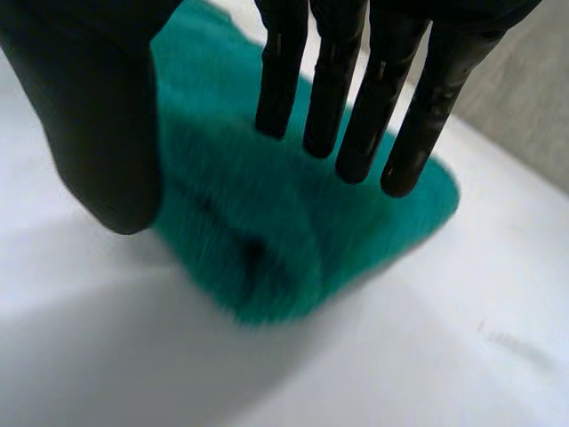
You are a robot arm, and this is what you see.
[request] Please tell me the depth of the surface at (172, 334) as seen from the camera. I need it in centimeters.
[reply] The surface at (172, 334) has a depth from the camera of 11.1 centimeters.
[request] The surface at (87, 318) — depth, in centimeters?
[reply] The range from the camera to the surface at (87, 318) is 10.4 centimeters.
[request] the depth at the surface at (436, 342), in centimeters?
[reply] The depth of the surface at (436, 342) is 15.5 centimeters.
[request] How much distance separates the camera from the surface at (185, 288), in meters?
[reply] The estimated depth of the surface at (185, 288) from the camera is 0.123 meters.
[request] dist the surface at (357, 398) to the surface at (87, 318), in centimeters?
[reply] Measured in 3D, the distance from the surface at (357, 398) to the surface at (87, 318) is 9.1 centimeters.
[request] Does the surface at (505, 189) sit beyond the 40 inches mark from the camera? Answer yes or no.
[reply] no
